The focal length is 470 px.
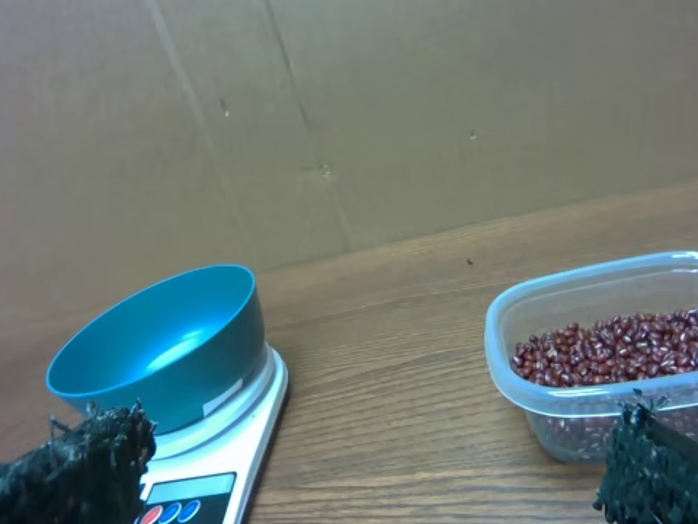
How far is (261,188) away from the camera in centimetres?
64.4

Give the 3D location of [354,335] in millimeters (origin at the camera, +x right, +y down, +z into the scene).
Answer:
(6, 73, 471)

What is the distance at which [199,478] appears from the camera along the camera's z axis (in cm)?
33.6

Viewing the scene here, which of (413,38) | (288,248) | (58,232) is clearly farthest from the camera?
(58,232)

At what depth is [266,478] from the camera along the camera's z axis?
34.5 cm

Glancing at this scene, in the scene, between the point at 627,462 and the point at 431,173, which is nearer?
the point at 627,462

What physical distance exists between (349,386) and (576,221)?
1.073ft

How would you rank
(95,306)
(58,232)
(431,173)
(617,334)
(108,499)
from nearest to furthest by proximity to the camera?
1. (108,499)
2. (617,334)
3. (431,173)
4. (58,232)
5. (95,306)

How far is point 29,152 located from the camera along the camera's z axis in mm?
683

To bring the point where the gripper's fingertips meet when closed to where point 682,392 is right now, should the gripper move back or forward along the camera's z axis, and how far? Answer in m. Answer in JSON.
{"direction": "forward", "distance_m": 0.114}

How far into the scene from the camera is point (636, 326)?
0.964 feet

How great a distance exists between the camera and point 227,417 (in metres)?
0.36

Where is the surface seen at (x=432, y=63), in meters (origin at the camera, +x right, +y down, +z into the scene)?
(0.097, -0.228, 0.535)

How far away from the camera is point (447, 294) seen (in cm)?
48.1

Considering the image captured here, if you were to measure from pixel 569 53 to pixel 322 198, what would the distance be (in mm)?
341

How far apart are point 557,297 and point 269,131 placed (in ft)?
1.40

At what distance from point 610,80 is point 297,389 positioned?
47.0 cm

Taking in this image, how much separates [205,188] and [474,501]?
0.53 metres

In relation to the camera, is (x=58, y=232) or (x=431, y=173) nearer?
(x=431, y=173)

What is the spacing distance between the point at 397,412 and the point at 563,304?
0.479 ft

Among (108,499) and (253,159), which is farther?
(253,159)

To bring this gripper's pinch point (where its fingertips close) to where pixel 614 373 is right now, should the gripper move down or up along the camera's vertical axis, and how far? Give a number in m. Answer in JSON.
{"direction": "down", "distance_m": 0.030}

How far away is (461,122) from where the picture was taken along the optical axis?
1.828 feet

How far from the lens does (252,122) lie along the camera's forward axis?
606 mm

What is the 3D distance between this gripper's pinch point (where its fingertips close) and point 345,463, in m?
0.26

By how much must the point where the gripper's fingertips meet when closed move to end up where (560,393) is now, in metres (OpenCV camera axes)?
(0.099, 0.031, 0.133)

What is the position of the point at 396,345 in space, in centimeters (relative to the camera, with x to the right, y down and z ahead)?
(4.4, 7.7, 43.4)
